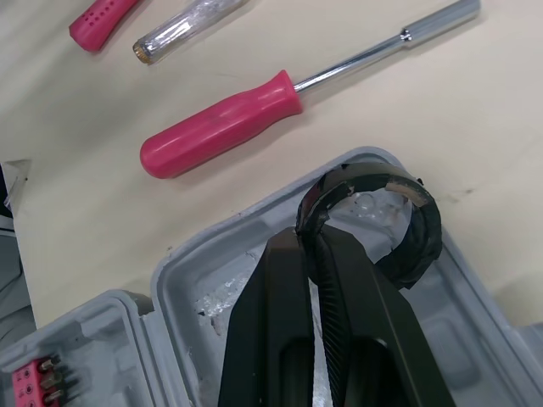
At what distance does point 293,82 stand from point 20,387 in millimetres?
213

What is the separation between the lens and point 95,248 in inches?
7.93

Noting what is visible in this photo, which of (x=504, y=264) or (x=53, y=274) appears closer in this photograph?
(x=504, y=264)

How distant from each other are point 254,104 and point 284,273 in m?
0.117

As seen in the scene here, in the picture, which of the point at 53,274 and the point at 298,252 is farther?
the point at 53,274

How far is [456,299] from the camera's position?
12.4 centimetres

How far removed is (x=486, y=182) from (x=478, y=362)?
7.5 centimetres

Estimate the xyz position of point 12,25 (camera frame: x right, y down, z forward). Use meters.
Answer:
(-0.232, -0.161, 0.290)

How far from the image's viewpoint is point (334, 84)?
0.583ft

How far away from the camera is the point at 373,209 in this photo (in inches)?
5.06

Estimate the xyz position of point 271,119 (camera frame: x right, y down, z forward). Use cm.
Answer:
(-0.1, -4.5, 17.3)

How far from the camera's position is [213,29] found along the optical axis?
0.215 metres

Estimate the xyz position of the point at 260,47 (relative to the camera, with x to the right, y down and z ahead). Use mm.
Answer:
(-8, -97, 201)

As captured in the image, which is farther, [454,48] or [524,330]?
[454,48]

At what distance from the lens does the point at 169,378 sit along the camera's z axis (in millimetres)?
143

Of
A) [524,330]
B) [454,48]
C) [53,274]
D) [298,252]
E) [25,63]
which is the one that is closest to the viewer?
[298,252]

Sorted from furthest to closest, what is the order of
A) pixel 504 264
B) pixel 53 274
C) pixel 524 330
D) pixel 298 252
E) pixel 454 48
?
pixel 53 274 → pixel 454 48 → pixel 504 264 → pixel 524 330 → pixel 298 252

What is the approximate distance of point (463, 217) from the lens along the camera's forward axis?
14.3 centimetres

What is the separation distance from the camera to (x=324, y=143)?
173 mm

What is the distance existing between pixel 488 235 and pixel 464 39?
0.329 ft

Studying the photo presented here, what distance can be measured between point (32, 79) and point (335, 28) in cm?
24.3

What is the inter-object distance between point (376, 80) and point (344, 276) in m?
0.137

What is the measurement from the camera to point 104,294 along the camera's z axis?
161 millimetres
